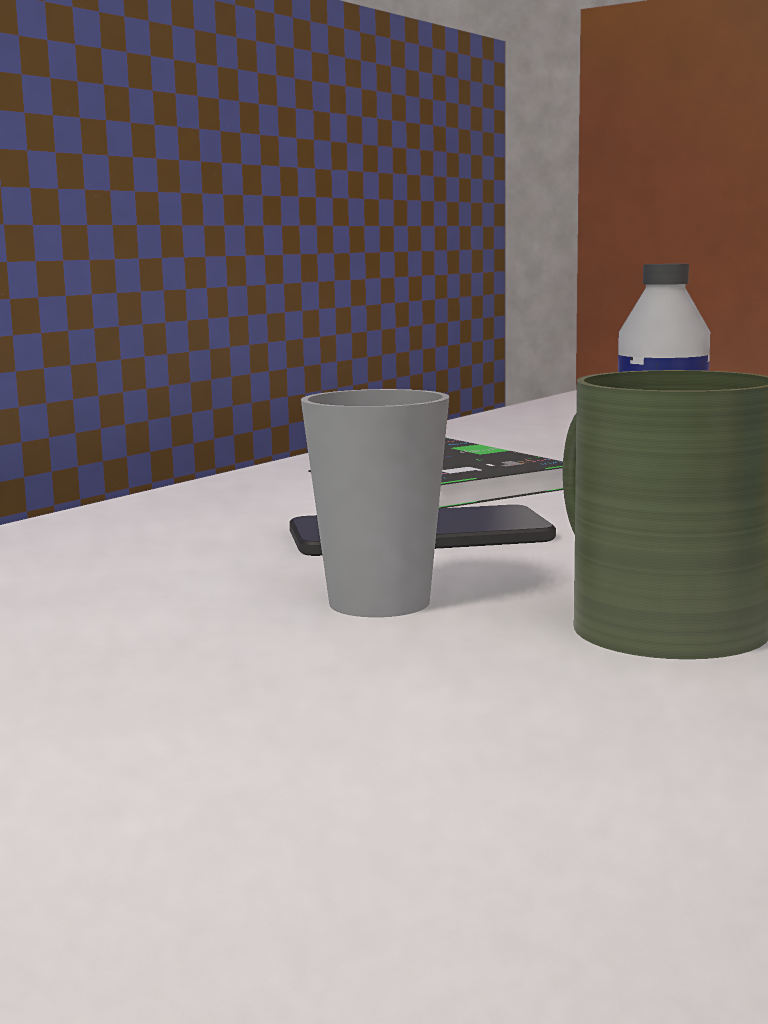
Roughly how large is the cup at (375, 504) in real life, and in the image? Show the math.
Actual span ≈ 11.1 cm
Edge pixels: (375, 389), (375, 616)
Span in the image = 616 − 389 = 227 px
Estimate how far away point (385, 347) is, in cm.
130.2
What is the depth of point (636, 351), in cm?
83.2
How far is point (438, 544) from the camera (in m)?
0.689
